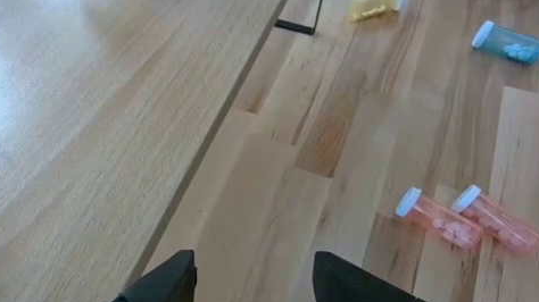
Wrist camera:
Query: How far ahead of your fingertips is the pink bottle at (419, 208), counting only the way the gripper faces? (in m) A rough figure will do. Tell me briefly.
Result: Close to 0.20 meters.
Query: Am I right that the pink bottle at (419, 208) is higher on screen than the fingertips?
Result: Yes.
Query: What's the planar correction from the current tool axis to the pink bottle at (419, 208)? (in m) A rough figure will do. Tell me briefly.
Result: Move 0.16 meters right and 0.06 meters down.
